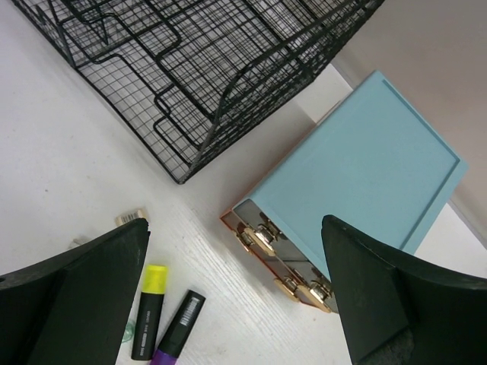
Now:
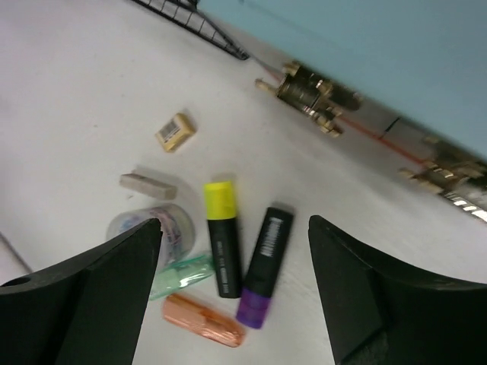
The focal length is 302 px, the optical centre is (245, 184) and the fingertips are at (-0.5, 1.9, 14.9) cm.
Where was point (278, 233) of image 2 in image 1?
[194, 309]
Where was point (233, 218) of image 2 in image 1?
[163, 294]
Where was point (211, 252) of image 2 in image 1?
[136, 320]
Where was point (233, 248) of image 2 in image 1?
[157, 318]
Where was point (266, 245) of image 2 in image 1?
[185, 317]
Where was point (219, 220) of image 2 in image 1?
[153, 293]
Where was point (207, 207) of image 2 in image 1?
[144, 283]
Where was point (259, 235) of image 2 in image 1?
[178, 311]
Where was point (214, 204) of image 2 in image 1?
[152, 281]
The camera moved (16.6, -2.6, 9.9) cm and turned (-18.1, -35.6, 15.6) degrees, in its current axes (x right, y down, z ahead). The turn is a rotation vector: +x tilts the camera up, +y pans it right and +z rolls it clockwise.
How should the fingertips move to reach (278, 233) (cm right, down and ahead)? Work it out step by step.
Match in image 1: (194, 309)
Lens distortion: small
Without the rotation = (194, 309) rotated by (18.1, 35.6, -15.6) degrees = (413, 196)
Disparity in x = 413 - 278 = 135 px
Pixels from centre = 413 - 245 = 168 px
Depth = (focal length * move right - pixels from centre * move ahead) / disparity = (302 * 16.6 - 168 * 9.9) / 135 = (5013.2 - 1663.2) / 135 = 3350 / 135 = 24.8 cm
Right of the camera = (x - centre x) * depth / focal length = (278 - 245) * 24.8 / 302 = 2.7 cm
Down from the camera = (y - centre y) * depth / focal length = (233 - 184) * 24.8 / 302 = 4.0 cm
From the fingertips = (right, down, depth) - fingertips = (2.7, 4.0, 24.8) - (-0.5, 1.9, 14.9) = (3.2, 2.1, 9.9) cm
Between the fingers? no
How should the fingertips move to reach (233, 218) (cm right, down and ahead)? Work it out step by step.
Match in image 1: (163, 294)
Lens distortion: small
Without the rotation = (163, 294) rotated by (18.1, 35.6, -15.6) degrees = (376, 186)
Disparity in x = 376 - 233 = 143 px
Pixels from centre = 376 - 245 = 131 px
Depth = (focal length * move right - pixels from centre * move ahead) / disparity = (302 * 16.6 - 131 * 9.9) / 143 = (5013.2 - 1296.9) / 143 = 3716.3 / 143 = 26.0 cm
Right of the camera = (x - centre x) * depth / focal length = (233 - 245) * 26.0 / 302 = -1.0 cm
Down from the camera = (y - centre y) * depth / focal length = (218 - 184) * 26.0 / 302 = 2.9 cm
From the fingertips = (right, down, depth) - fingertips = (-1.0, 2.9, 26.0) - (-0.5, 1.9, 14.9) = (-0.5, 1.0, 11.1) cm
Between the fingers? no
